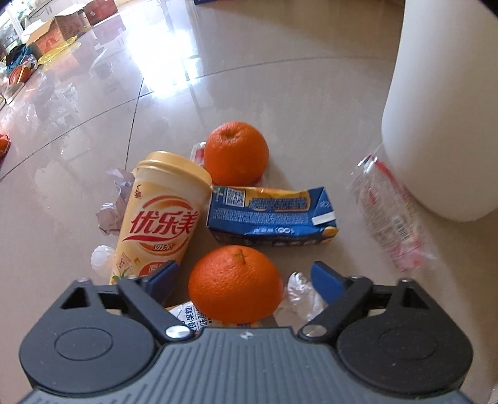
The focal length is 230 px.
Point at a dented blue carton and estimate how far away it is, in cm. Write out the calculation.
Position in the image: (271, 214)
Endpoints: (206, 215), (335, 217)
Span in the image = sqrt((335 - 206)**2 + (217 - 215)**2) = 129 px
Actual span ~ 11.3 cm
Distance from the camera = focal length * actual span / span in the image = 230 * 11.3 / 129 = 20.1 cm
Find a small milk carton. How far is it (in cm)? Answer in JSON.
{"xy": [187, 315], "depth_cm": 15.1}
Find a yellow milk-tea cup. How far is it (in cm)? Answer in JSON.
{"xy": [159, 218], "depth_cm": 17.6}
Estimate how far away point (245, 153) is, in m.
0.24
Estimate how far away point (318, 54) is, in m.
0.40
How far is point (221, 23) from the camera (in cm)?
54.3
